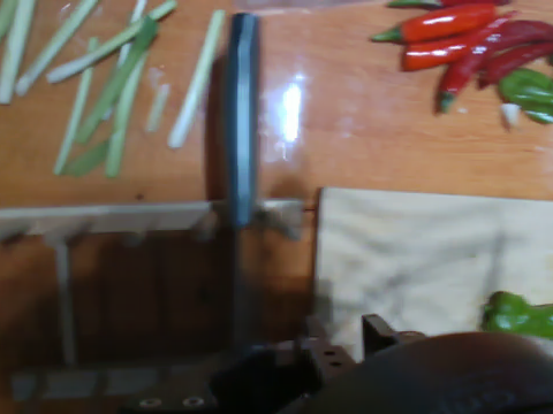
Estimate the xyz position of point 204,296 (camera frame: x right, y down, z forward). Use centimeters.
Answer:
(-5.4, 6.7, 38.8)

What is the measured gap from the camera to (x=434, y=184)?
40.1 centimetres

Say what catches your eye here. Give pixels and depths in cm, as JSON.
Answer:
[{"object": "dark knife", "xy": [242, 115], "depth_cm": 28.2}, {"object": "wooden rack", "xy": [107, 216], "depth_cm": 36.4}]

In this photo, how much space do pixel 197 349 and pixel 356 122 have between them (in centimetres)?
20.7

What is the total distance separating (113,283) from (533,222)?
0.31 metres

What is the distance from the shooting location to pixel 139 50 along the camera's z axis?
0.36 meters

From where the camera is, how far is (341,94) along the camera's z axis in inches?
15.27

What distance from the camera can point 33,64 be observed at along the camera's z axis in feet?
1.17

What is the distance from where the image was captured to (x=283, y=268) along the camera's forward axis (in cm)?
39.2

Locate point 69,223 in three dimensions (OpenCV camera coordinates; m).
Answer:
(-0.144, 0.012, 0.357)

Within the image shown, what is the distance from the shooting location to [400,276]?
1.269 ft

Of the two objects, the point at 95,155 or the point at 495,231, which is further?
the point at 495,231

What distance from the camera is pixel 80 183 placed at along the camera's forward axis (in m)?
0.37

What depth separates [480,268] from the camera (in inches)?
15.47

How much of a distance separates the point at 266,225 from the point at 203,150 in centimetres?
7.3

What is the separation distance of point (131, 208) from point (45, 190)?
6.5cm
